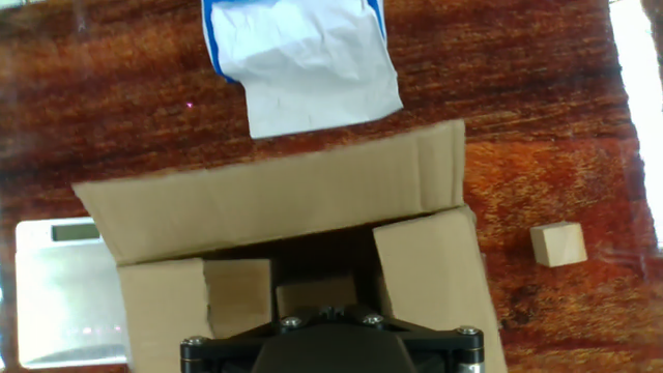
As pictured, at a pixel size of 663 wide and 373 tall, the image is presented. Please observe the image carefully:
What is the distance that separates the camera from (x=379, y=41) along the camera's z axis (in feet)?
1.220

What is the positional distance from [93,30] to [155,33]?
5.7cm

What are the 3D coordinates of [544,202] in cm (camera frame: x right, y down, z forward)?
(18.1, 0.8, 40.8)

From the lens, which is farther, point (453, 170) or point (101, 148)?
point (101, 148)

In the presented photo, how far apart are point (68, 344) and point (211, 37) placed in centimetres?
28.5

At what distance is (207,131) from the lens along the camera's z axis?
418mm

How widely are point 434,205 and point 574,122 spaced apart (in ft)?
0.732

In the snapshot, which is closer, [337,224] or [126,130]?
[337,224]

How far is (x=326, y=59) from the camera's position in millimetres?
378

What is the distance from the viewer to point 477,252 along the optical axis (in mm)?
262

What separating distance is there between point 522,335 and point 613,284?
0.090m

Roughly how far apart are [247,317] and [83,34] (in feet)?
0.972

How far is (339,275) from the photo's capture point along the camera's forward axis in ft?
1.181

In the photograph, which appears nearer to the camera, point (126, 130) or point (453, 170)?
point (453, 170)

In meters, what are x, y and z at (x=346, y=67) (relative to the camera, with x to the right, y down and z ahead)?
(0.009, -0.103, 0.385)

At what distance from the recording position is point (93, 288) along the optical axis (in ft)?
1.315

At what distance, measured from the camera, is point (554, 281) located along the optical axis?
40.6 cm

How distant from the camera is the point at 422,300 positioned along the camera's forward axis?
10.30 inches

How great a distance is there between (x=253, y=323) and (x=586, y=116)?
1.081 ft

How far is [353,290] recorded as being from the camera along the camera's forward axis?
1.144 feet

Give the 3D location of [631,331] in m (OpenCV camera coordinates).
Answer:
(0.254, 0.118, 0.402)
